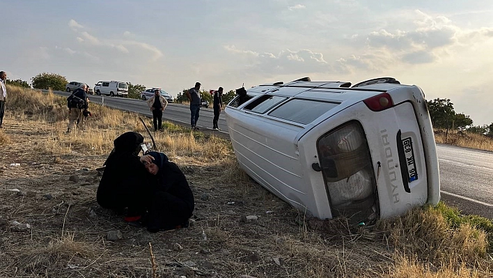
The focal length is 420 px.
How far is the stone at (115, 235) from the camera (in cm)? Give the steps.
Opposite edges: (106, 236), (122, 234)
Real size ≈ 16.9 cm
Size in pixels = sqrt((122 - 106)^2 + (236 - 234)^2) = 16 px
Depth = focal length * real size / size in pixels = 420 * 16.9 / 16 = 443.6 cm
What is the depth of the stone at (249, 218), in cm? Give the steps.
Opposite edges: (240, 218), (257, 219)
Real size ≈ 21.2 cm
Size in pixels = sqrt((257 - 240)^2 + (219 - 218)^2) = 17 px
Depth = focal length * real size / size in pixels = 420 * 21.2 / 17 = 523.8 cm
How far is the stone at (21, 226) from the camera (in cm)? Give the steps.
Opposite edges: (9, 224), (30, 229)
Real size ≈ 22.4 cm
Size in pixels = sqrt((30 - 9)^2 + (229 - 224)^2) = 22 px
Depth = focal length * real size / size in pixels = 420 * 22.4 / 22 = 427.6 cm
